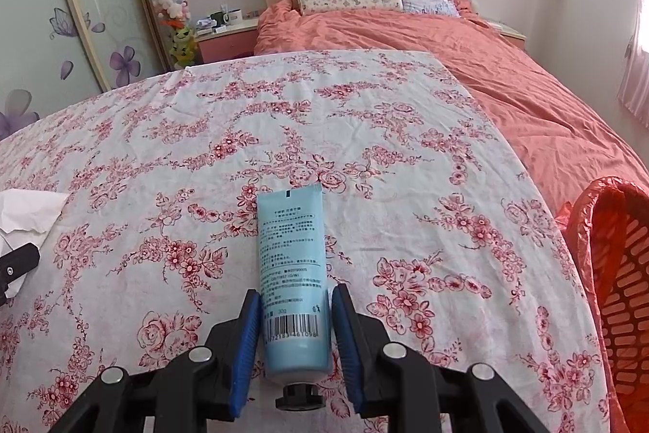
| depth at the pale blue tube (inches) | 5 |
| the pale blue tube width across (inches) | 1 |
